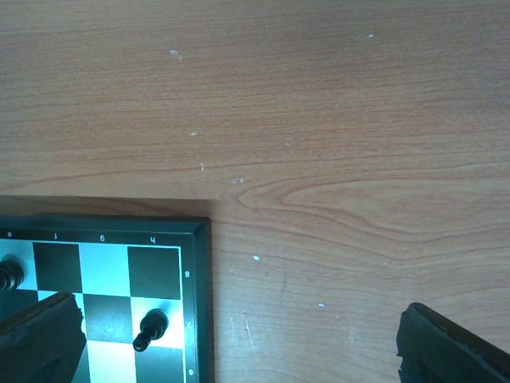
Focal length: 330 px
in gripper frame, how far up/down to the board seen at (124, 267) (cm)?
Down: 5.1 cm.

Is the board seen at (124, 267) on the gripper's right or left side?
Left.

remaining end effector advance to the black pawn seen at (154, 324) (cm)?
Around 7.1 cm.

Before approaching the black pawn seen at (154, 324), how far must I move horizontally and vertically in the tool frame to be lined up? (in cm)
Left: 5.2 cm / down: 7.9 cm.

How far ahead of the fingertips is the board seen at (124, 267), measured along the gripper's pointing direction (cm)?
Around 8.8 cm.

